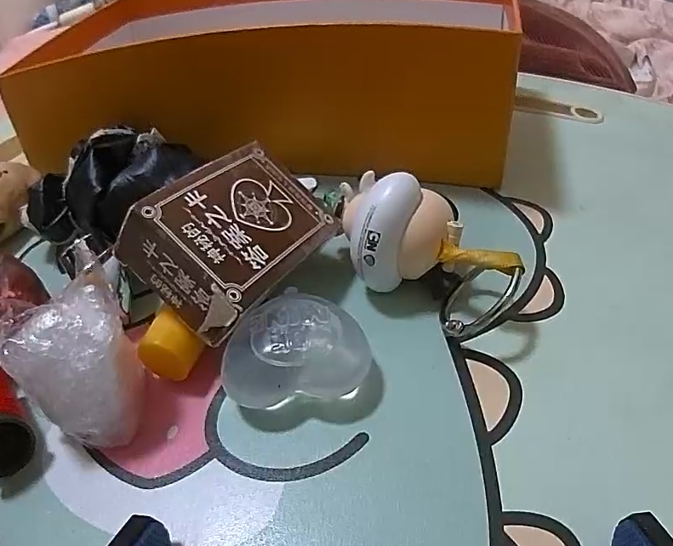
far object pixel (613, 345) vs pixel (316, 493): pixel (613, 345)
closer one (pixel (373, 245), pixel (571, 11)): pixel (373, 245)
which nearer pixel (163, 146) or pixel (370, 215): pixel (370, 215)
